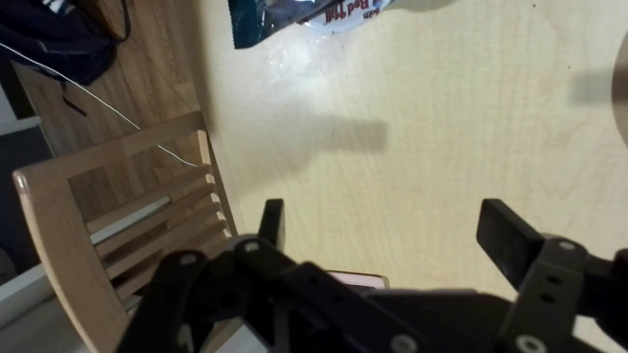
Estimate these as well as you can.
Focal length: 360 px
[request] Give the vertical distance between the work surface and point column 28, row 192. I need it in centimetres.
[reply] about 9.7 cm
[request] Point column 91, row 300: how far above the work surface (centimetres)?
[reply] about 8.3 cm
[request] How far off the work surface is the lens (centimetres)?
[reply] about 33.0 cm
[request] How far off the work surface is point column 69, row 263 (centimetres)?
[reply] about 8.8 cm
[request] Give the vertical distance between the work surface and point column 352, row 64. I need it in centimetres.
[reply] about 0.0 cm
